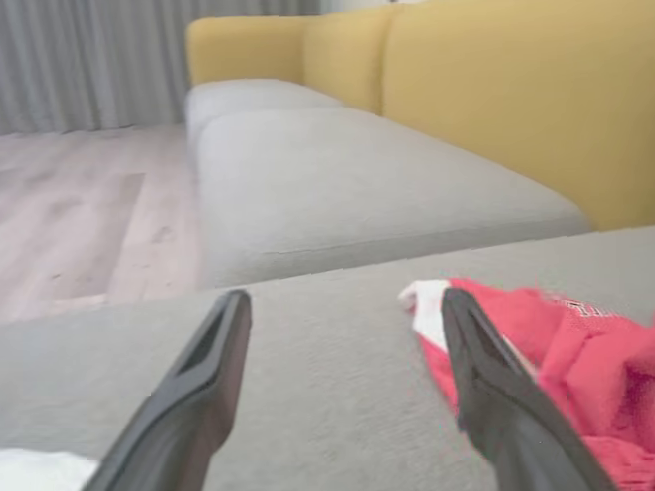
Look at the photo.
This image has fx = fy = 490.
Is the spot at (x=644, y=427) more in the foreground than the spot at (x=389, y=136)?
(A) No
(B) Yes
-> (B) Yes
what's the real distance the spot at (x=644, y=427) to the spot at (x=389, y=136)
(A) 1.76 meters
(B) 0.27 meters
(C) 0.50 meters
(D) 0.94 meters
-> (D) 0.94 meters
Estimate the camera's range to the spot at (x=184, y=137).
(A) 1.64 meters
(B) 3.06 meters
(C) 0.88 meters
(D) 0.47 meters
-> (B) 3.06 meters
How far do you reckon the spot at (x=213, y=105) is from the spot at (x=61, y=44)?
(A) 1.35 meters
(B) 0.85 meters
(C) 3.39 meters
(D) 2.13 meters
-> (D) 2.13 meters
